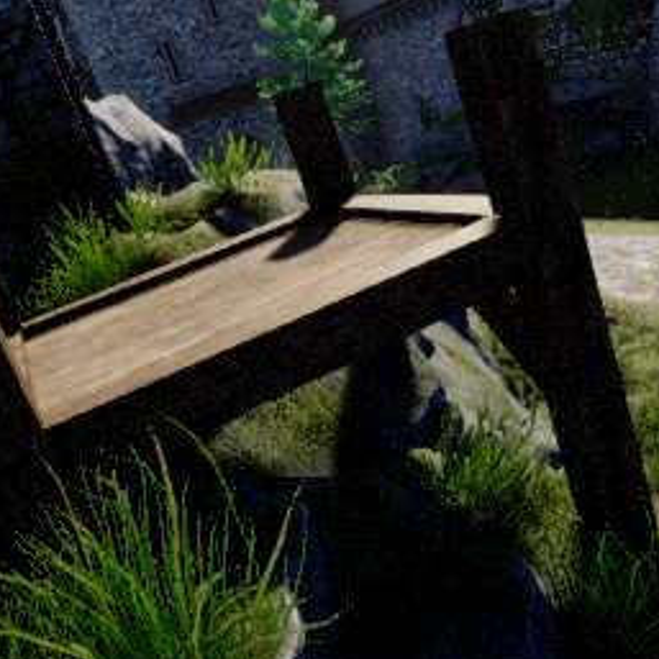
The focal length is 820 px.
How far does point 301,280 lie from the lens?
5.14 m

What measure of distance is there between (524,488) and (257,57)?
130 feet

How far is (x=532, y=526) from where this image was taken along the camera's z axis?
5.14 m

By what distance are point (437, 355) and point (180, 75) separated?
1340 inches

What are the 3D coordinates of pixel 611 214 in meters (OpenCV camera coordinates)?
(6.94, -2.84, 20.01)

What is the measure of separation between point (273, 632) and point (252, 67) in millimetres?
41619

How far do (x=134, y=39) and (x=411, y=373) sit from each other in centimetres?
3621

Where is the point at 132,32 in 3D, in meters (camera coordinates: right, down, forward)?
(-9.40, -14.27, 39.32)

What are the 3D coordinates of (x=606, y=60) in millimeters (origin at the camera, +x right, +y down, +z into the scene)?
(9930, -9638, 29142)

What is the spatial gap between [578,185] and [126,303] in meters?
20.3

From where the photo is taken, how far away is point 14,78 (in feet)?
27.9

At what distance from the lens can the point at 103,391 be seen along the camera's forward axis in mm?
3943

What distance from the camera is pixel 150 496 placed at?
14.5ft

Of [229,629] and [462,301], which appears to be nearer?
[229,629]

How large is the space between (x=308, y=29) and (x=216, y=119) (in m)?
8.99

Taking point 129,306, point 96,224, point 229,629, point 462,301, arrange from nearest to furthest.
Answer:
point 229,629 → point 462,301 → point 129,306 → point 96,224

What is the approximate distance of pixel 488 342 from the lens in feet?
44.2

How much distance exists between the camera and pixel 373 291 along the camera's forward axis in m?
4.14

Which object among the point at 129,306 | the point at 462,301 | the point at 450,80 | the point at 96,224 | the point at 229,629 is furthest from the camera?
the point at 450,80

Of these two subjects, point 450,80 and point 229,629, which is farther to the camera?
point 450,80

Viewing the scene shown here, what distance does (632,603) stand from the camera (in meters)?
4.43

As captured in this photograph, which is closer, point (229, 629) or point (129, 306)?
point (229, 629)

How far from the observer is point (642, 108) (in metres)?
28.6
